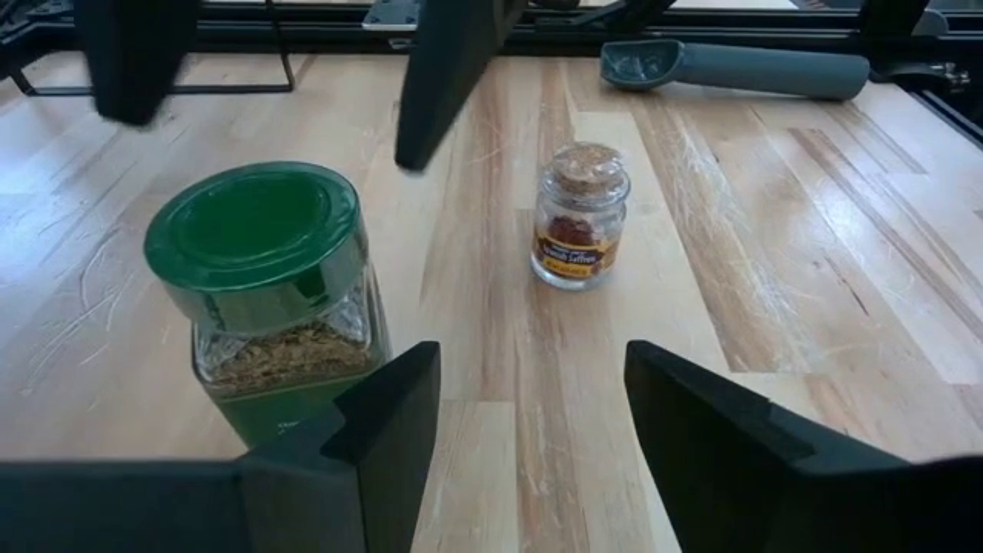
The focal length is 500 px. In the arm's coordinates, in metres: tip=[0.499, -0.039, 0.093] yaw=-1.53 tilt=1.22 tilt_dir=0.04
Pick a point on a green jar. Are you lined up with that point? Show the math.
Green jar: at (275, 284)
Where the gripper would land, going straight down: (528, 532)
Gap right in the image ≈ -0.052 m
Gap up in the image ≈ 0.001 m
Image right, in the arm's axes = (cos(yaw), sin(yaw)) = (cos(-1.53), sin(-1.53)) = (0.041, -0.999)
Image up, in the arm's axes = (-sin(yaw), cos(yaw)) = (0.999, 0.041)
Move = gap right * image right + gap up * image up = -0.052 * (0.041, -0.999) + 0.001 * (0.999, 0.041) = (-0.001, 0.052) m
Goal = tip + move = (0.499, -0.039) + (-0.001, 0.052) = (0.498, 0.013) m
Length of the move = sqrt((-0.001)^2 + 0.052^2) = 0.052 m
Lined up (within 0.02 m)? 0.052 >= 0.02, so no
